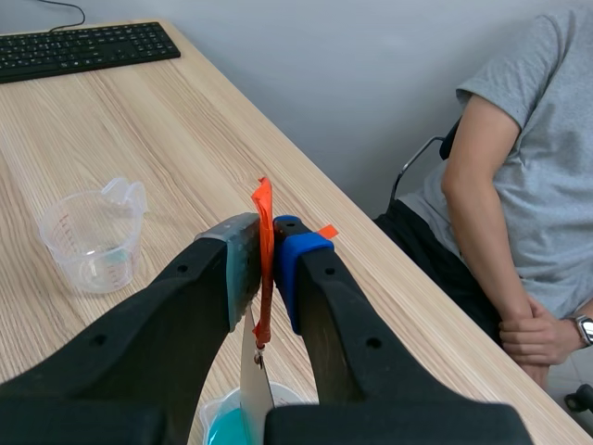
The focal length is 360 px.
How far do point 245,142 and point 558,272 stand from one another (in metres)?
0.63

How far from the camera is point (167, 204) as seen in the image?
50.8 cm

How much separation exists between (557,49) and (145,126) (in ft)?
2.37

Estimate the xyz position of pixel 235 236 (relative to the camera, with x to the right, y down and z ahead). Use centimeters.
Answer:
(-1.9, 0.5, 10.4)

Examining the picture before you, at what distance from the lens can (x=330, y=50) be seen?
83.8 cm

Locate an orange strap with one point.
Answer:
(263, 199)

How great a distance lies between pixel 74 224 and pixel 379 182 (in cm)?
90.3

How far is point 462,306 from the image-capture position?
69.4cm

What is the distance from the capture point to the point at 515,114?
65.3cm

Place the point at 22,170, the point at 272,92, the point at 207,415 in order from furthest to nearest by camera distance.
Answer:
the point at 272,92 → the point at 22,170 → the point at 207,415

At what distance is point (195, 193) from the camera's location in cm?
53.1

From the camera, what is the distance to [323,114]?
969 mm

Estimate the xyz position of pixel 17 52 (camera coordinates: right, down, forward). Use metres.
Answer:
(-0.487, -0.288, 0.612)

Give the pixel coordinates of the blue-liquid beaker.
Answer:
[223, 432]

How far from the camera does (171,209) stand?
505 millimetres

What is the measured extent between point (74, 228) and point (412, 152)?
88.9 centimetres

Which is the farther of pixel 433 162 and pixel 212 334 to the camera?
pixel 433 162

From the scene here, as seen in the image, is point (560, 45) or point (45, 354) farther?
point (560, 45)

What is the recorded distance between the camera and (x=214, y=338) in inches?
3.92
